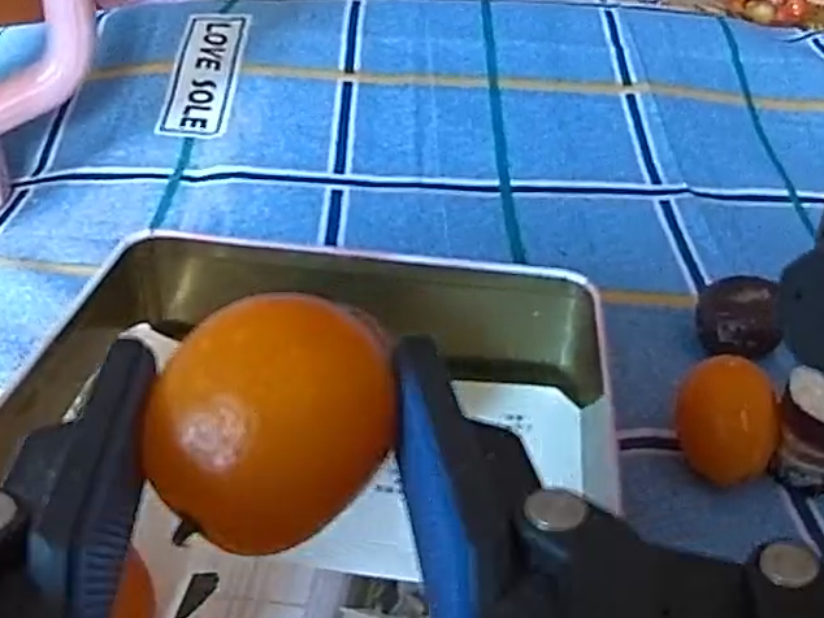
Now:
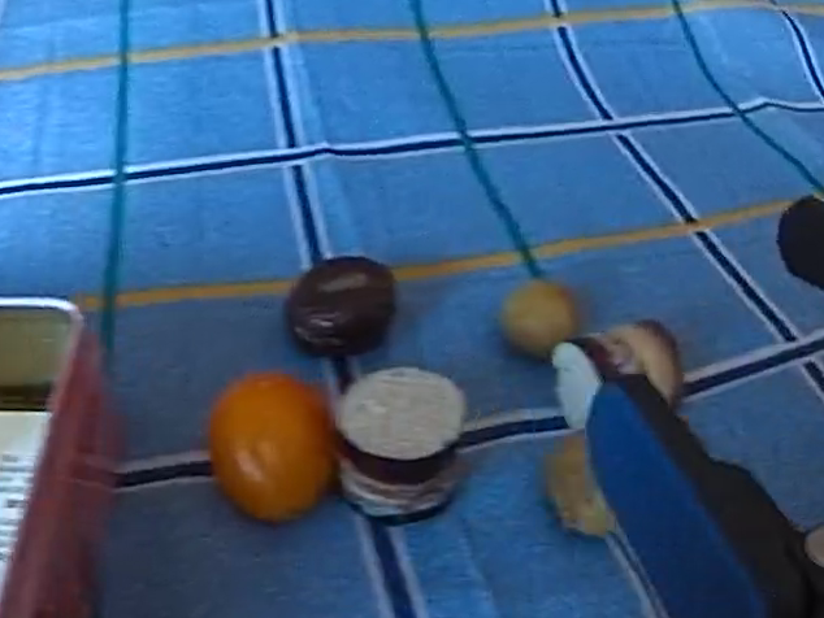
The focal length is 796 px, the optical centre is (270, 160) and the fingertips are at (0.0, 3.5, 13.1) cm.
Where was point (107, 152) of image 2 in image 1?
[490, 164]
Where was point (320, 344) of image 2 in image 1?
[737, 345]
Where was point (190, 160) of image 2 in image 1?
[569, 182]
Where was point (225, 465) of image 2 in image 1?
[696, 432]
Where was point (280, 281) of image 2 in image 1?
[672, 294]
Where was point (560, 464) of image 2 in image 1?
out of view
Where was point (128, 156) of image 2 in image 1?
[510, 170]
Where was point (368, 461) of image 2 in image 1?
[818, 432]
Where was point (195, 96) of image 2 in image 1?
[564, 127]
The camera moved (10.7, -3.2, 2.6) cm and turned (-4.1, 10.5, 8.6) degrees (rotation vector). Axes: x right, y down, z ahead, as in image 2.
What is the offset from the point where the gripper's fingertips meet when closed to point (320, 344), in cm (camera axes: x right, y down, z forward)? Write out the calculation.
Same point in image 1: (737, 345)
Lens distortion: too large to triangulate
Estimated depth ≈ 24.5 cm
Right of the camera = (x - centre x) × depth / focal length = (320 - 270) × 24.5 / 796 = 1.5 cm
Down from the camera = (y - centre y) × depth / focal length = (344 - 160) × 24.5 / 796 = 5.7 cm
Offset = (right, down, depth) - fingertips = (1.5, 5.7, 24.5) - (0.0, 3.5, 13.1) = (1.5, 2.2, 11.4) cm
If I closed now, would that point be between the fingertips? no
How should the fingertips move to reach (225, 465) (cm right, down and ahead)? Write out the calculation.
Same point in image 1: (696, 432)
Lens distortion: too large to triangulate
Estimated depth ≈ 19.5 cm
Right of the camera ≈ -1.2 cm
Down from the camera ≈ 7.9 cm
Offset = (right, down, depth) - fingertips = (-1.2, 7.9, 19.5) - (0.0, 3.5, 13.1) = (-1.2, 4.4, 6.4) cm
If I closed now, would that point be between the fingertips? no
